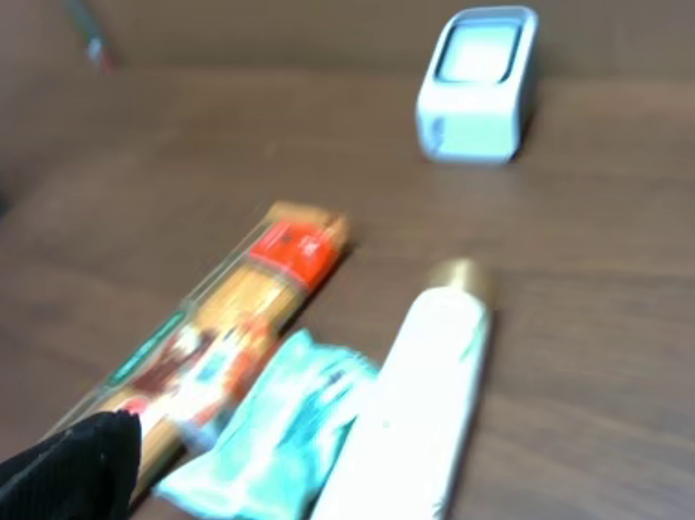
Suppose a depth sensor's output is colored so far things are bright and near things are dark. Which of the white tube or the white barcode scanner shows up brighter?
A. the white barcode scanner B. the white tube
A
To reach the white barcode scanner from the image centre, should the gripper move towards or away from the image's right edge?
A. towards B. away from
A
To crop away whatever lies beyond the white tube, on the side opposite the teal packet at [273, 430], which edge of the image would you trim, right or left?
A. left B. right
B
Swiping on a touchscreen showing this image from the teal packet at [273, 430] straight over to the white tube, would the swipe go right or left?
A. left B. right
B
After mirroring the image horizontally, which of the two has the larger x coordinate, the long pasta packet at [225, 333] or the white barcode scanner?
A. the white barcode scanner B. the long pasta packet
B
